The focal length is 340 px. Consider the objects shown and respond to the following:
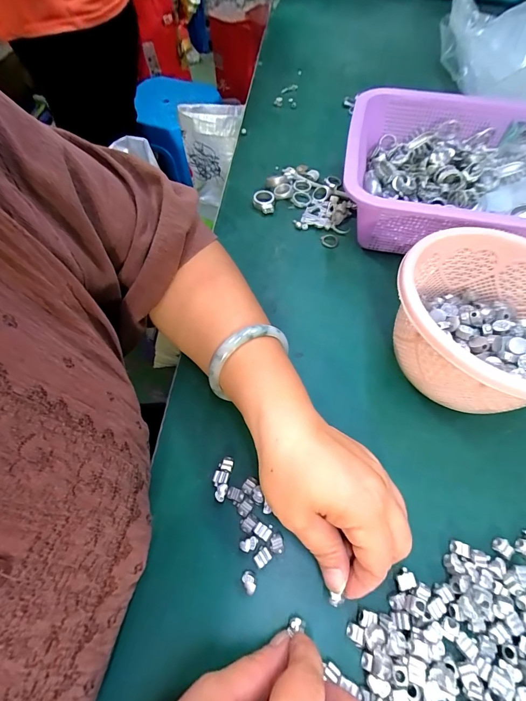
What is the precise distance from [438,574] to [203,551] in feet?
0.522

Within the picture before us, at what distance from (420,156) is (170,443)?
0.425 meters

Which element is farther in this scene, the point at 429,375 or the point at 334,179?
the point at 334,179

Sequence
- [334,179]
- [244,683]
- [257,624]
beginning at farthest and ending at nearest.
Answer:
[334,179]
[257,624]
[244,683]

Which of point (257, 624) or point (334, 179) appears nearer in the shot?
point (257, 624)

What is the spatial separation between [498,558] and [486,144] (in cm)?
44.3

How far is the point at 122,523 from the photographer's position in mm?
188

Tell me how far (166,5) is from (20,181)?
170.7 cm

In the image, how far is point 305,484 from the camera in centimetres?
19.2

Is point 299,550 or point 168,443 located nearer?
point 299,550

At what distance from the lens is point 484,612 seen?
21.1 centimetres

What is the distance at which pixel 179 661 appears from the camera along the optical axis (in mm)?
200

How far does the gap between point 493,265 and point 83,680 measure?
0.390 metres

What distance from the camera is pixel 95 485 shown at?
0.572 feet

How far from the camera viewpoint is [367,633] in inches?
7.94

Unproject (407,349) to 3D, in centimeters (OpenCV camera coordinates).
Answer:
(11.0, -0.1, 25.9)

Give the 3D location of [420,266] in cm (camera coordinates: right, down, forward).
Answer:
(12.6, -6.8, 27.2)

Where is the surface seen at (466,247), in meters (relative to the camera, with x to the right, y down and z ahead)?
(0.168, -0.085, 0.279)

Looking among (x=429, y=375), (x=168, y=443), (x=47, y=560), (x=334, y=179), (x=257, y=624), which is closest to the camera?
(x=47, y=560)

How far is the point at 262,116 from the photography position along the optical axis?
53.7 cm

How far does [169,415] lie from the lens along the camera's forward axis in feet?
0.932

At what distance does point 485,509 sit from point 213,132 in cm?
73.0

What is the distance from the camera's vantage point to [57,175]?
0.599 feet
